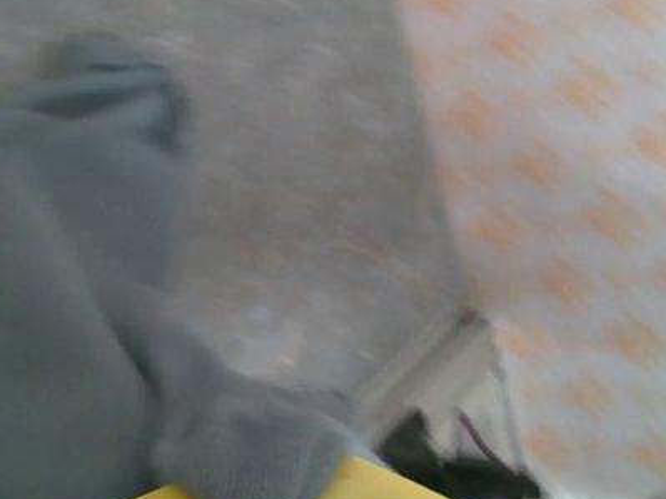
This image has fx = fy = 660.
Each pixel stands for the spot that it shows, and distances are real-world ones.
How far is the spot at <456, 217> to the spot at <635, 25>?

28.1 cm.

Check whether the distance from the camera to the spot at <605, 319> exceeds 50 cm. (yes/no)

Yes.

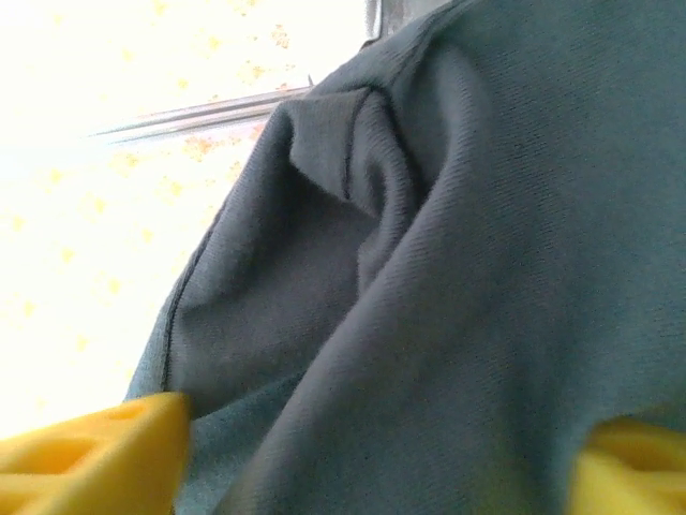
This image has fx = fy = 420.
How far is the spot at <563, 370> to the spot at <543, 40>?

5.9 cm.

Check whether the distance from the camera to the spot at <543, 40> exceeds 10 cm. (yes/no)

No.

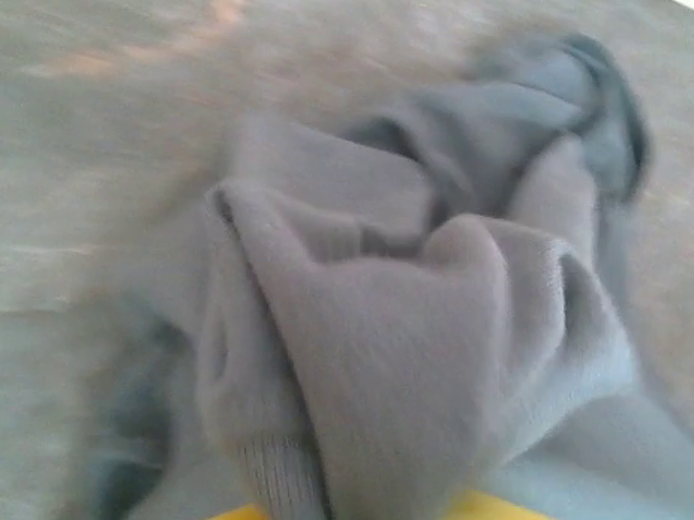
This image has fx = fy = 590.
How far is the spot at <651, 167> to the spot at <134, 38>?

37.8 cm.

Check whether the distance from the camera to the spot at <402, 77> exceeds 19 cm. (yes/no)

Yes.

